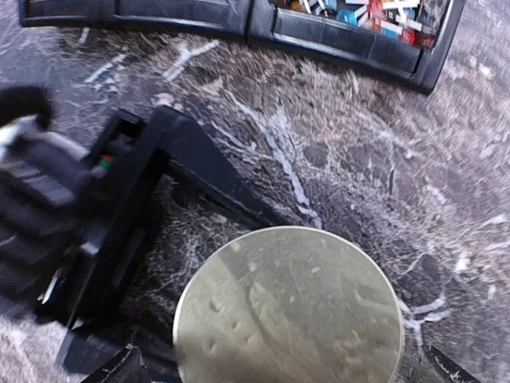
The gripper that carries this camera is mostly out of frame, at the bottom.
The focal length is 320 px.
State the lateral offset of the round tan metal lid at pixel column 289, row 324 with respect to the gripper tips.
0.4cm to the right

How much reach is still needed along the approach axis to get level with the round tan metal lid at pixel column 289, row 324?
1.4cm

